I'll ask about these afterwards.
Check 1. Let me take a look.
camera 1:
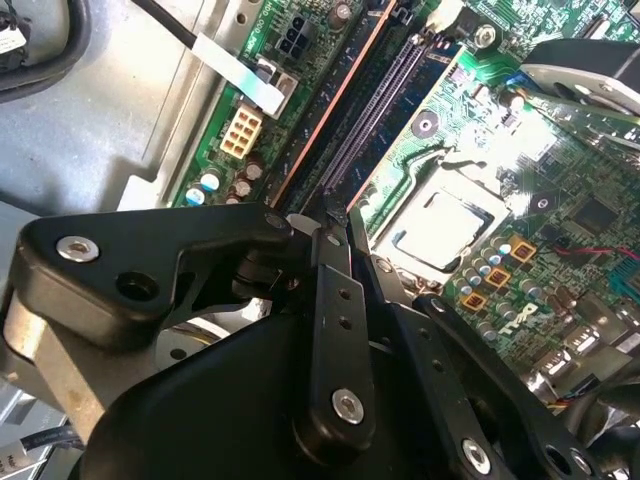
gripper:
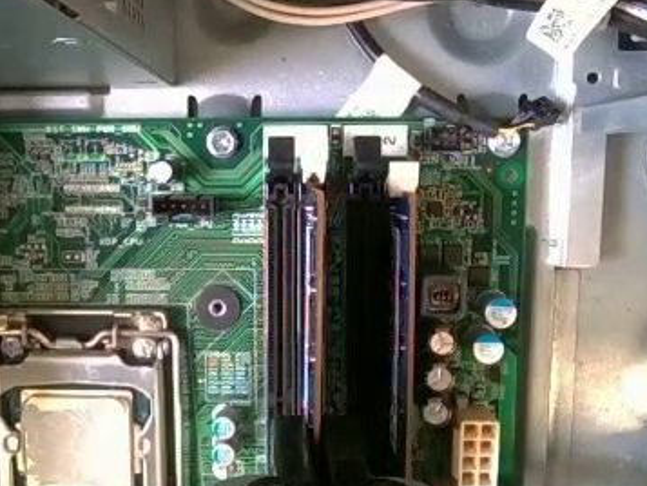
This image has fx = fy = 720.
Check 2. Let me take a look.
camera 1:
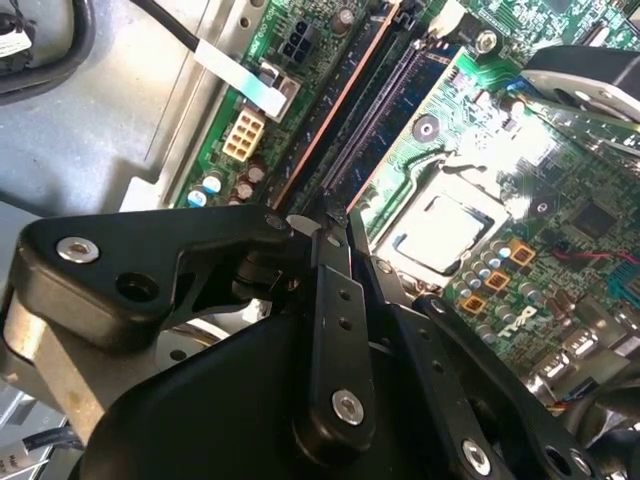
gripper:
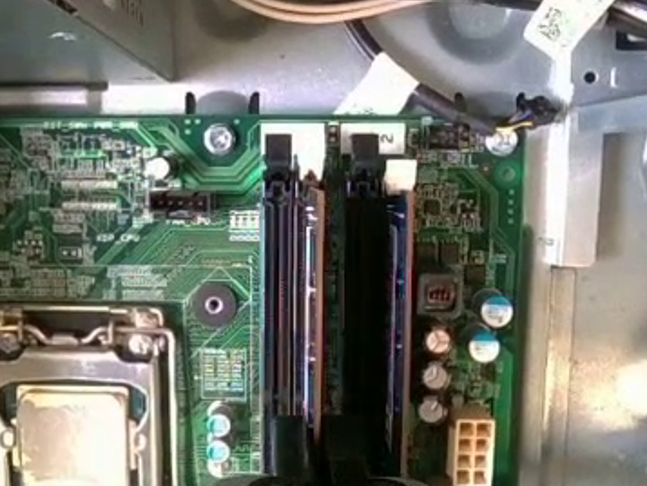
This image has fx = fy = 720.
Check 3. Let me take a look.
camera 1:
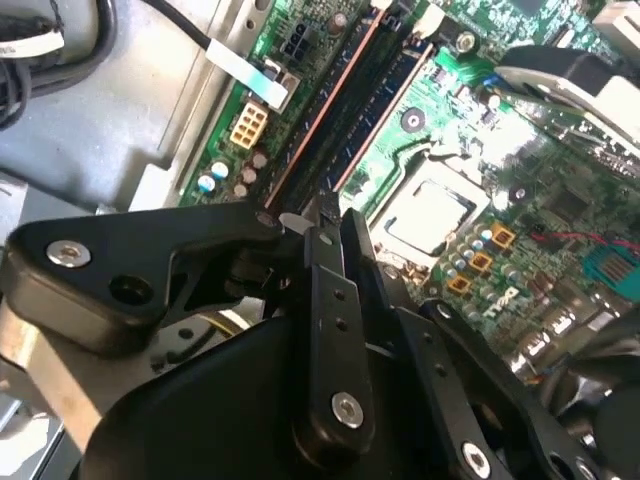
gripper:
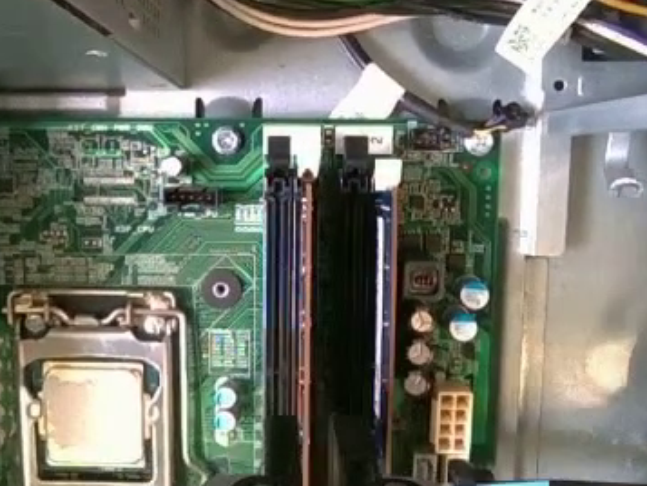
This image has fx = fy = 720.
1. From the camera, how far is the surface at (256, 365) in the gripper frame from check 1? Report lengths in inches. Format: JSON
{"result_in": 7}
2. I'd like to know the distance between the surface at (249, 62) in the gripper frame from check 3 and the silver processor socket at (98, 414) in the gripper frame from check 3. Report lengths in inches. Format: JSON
{"result_in": 4}
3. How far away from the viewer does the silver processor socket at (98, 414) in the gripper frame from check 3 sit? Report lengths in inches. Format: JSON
{"result_in": 8}
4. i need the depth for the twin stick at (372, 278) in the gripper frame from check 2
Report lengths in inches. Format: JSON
{"result_in": 7}
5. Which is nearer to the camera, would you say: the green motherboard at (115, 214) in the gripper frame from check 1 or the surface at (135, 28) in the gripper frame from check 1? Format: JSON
{"result": "surface at (135, 28) in the gripper frame from check 1"}
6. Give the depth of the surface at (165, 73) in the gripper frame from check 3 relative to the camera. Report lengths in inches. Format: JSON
{"result_in": 7}
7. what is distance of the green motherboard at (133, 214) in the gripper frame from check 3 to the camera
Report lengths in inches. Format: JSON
{"result_in": 8}
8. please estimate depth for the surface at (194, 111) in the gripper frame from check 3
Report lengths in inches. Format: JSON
{"result_in": 8}
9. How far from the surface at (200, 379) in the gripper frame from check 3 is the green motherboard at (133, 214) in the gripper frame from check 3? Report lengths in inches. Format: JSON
{"result_in": 2}
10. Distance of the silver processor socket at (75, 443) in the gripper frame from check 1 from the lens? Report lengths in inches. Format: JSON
{"result_in": 7}
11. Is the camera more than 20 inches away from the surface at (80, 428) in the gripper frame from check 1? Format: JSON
{"result": false}
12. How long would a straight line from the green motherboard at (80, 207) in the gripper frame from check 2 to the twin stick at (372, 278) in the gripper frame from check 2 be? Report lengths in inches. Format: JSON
{"result_in": 3}
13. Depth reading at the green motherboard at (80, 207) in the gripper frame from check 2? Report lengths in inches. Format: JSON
{"result_in": 7}
